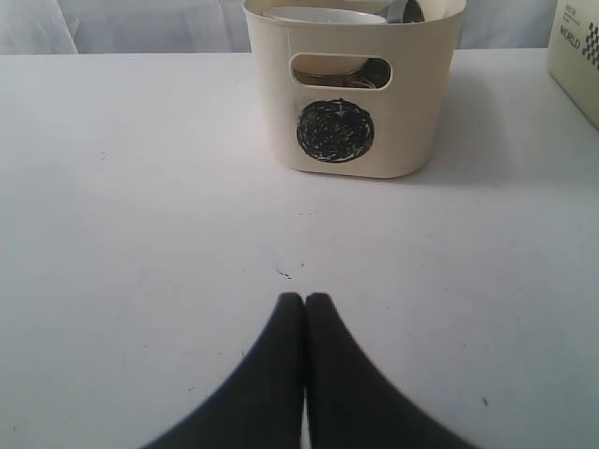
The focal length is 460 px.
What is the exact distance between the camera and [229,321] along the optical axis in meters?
0.30

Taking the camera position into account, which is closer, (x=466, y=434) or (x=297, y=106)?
(x=466, y=434)

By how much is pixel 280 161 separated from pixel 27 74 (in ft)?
1.47

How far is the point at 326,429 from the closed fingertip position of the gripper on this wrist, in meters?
0.05

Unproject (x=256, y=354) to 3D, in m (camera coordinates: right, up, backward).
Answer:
(-0.008, -0.028, -0.087)

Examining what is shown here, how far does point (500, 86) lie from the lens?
56.4cm

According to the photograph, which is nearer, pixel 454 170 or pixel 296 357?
pixel 296 357

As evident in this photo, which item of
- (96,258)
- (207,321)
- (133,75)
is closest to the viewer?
(207,321)

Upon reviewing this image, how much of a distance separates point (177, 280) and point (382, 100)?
0.680ft

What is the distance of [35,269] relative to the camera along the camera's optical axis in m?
0.35

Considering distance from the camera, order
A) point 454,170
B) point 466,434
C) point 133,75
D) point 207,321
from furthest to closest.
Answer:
point 133,75, point 454,170, point 207,321, point 466,434

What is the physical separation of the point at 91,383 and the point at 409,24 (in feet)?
1.01

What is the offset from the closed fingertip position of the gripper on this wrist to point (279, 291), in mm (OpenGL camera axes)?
(-15, -29, -202)

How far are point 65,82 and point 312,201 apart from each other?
430 mm

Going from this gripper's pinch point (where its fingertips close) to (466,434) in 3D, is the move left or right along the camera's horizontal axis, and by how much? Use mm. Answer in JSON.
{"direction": "right", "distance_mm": 86}

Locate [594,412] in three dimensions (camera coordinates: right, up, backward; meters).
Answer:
(0.158, -0.111, -0.247)

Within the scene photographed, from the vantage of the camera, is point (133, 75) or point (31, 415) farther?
point (133, 75)

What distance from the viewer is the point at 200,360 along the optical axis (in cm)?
28.2

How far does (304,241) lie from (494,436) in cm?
17.9

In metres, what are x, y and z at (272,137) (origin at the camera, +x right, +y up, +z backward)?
(-0.023, 0.061, -0.423)

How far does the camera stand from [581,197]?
390 mm

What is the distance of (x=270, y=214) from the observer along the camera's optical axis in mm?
389

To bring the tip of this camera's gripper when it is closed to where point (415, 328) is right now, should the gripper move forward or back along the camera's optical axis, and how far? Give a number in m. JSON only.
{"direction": "forward", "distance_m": 0.173}

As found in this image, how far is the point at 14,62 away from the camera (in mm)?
701

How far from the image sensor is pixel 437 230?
1.196ft

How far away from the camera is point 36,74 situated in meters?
0.66

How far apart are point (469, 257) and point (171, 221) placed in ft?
0.78
